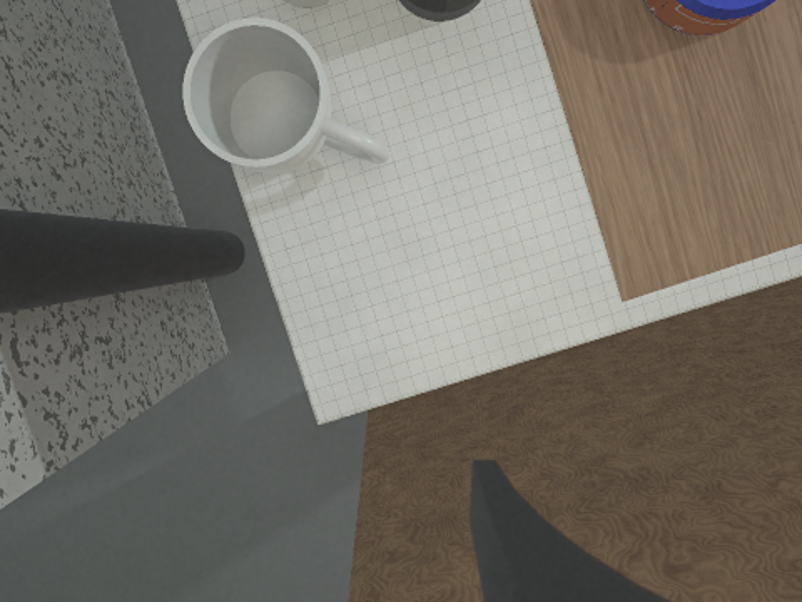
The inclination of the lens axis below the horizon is 85 deg.
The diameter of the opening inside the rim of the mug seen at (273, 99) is 7.0 cm.
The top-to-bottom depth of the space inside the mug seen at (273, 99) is 6.6 cm.
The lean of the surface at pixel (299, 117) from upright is 90 deg.
